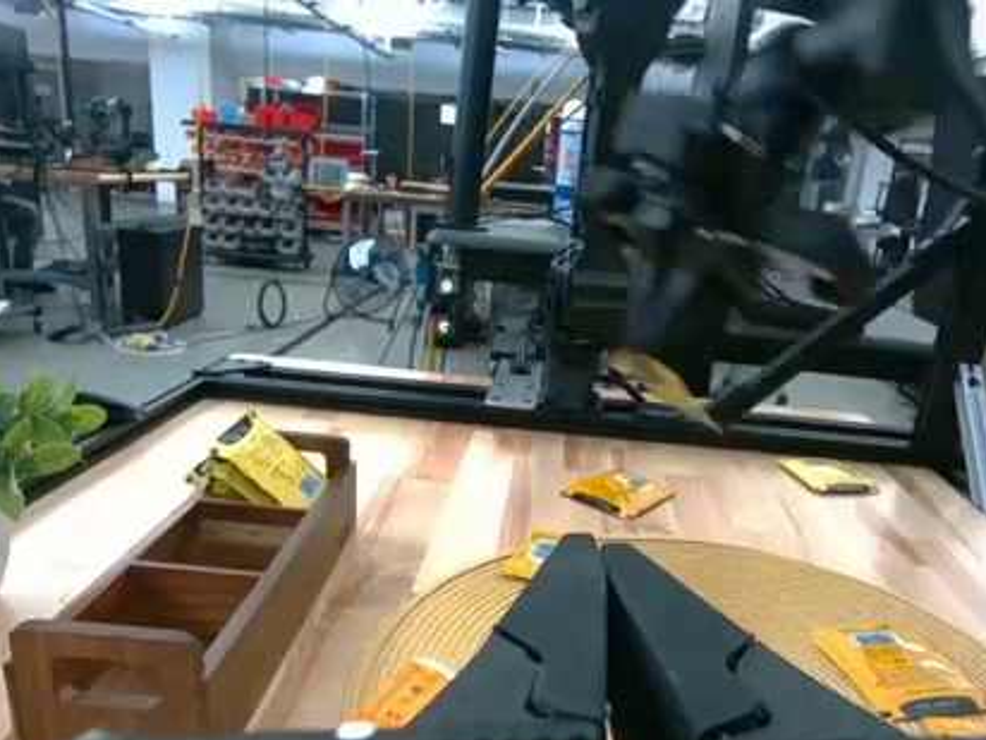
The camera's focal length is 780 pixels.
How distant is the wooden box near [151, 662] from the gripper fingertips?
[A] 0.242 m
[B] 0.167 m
[A]
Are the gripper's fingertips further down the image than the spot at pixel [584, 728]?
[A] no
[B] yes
[A]
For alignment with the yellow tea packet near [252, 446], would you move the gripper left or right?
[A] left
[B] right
[A]
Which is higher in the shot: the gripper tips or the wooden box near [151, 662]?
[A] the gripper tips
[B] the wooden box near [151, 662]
[A]
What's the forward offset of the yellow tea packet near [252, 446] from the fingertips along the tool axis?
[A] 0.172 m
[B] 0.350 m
[B]
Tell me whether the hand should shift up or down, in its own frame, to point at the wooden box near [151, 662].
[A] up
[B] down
[B]
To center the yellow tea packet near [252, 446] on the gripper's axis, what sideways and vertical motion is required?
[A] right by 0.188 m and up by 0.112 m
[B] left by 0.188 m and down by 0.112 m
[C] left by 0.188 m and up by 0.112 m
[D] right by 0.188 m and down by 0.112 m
[B]
